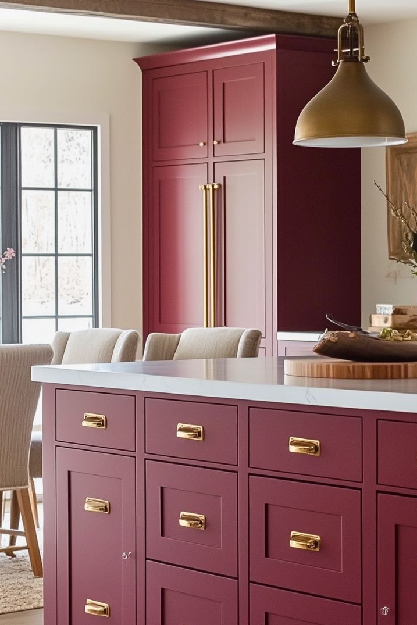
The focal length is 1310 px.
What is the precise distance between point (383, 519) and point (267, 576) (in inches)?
15.8

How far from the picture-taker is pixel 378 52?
23.5ft

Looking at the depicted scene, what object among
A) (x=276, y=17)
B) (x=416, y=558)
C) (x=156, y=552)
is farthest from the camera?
(x=276, y=17)

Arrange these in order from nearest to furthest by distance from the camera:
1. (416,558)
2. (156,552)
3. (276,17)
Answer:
(416,558) < (156,552) < (276,17)

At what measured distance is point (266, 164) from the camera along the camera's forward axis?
6875 millimetres

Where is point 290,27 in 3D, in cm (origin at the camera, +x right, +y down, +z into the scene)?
(43, -151, 693)

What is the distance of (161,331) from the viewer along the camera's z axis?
7.67 m

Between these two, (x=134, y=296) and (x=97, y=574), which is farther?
(x=134, y=296)

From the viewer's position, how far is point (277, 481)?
303 centimetres

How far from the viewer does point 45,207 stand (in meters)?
7.52

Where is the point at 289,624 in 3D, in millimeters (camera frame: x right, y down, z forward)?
(185, 712, 3009)

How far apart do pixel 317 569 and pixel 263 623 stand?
0.74 feet

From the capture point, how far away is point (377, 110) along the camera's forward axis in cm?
367

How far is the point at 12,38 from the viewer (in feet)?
23.9

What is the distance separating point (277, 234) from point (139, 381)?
3.55 meters

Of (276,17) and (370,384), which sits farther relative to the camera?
(276,17)

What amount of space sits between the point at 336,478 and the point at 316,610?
12.2 inches

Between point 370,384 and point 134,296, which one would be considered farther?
point 134,296

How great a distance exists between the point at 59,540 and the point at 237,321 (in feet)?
11.5

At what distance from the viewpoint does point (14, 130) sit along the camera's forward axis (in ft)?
24.2

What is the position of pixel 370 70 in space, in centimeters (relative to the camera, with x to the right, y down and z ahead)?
(89, -133, 717)

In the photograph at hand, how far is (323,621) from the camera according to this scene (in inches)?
115

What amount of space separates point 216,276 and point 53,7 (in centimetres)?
172
